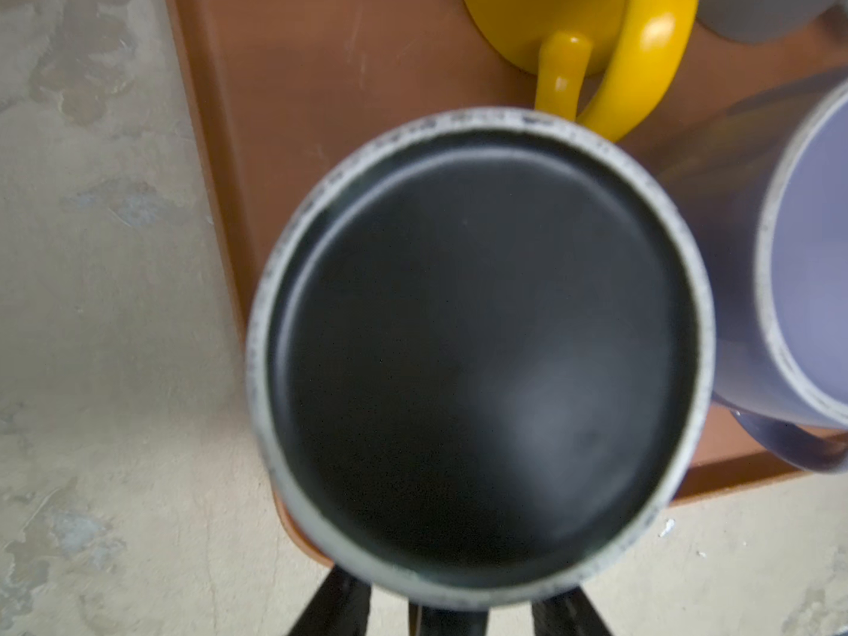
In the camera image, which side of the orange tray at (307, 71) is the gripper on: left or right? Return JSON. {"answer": "right"}
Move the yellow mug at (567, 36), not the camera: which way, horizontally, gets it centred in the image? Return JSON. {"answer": "left"}
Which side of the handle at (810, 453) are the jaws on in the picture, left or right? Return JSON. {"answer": "left"}
